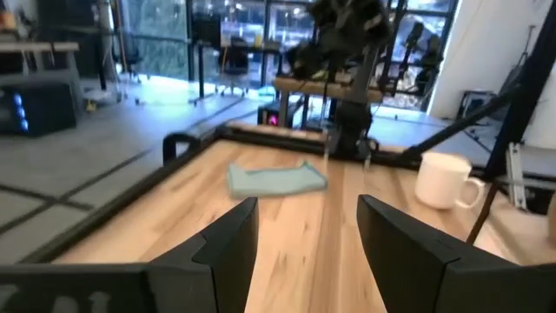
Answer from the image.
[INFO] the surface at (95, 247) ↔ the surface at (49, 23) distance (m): 3.66
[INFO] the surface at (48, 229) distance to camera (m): 1.54
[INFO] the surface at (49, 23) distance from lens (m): 2.91
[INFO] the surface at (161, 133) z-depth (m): 2.99
